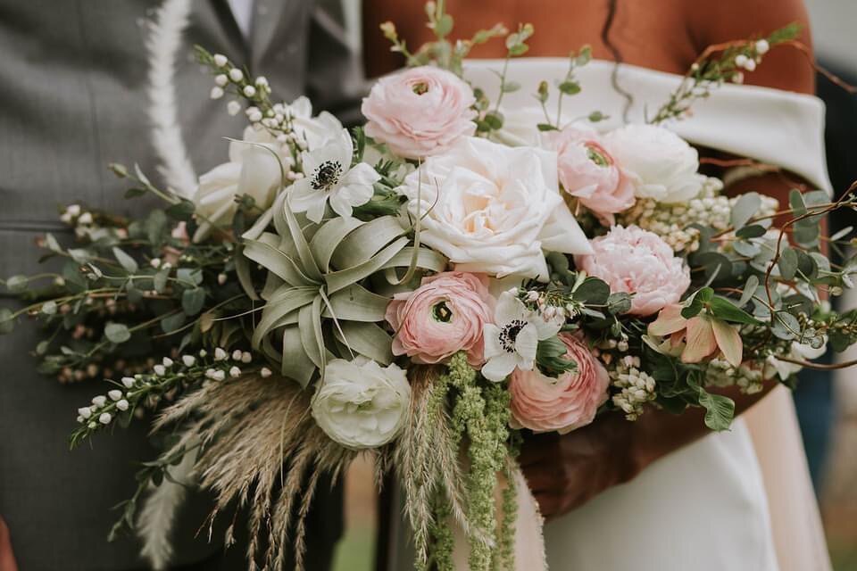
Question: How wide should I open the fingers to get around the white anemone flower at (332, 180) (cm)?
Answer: A grasp on the white anemone flower at (332, 180) requires a jaw opening of about 5.5 centimeters.

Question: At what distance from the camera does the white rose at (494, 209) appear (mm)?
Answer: The camera is separated from the white rose at (494, 209) by 680 millimeters.

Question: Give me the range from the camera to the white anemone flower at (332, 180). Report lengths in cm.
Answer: Seen from the camera, the white anemone flower at (332, 180) lies at a depth of 67.9 centimeters.

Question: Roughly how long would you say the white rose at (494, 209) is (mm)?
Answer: Lengthwise, the white rose at (494, 209) comes in at around 128 millimeters.

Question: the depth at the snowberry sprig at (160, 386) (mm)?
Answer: The distance from the camera to the snowberry sprig at (160, 386) is 741 millimeters.

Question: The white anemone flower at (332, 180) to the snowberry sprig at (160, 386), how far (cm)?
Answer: The actual distance between the white anemone flower at (332, 180) and the snowberry sprig at (160, 386) is close to 20.2 centimeters.

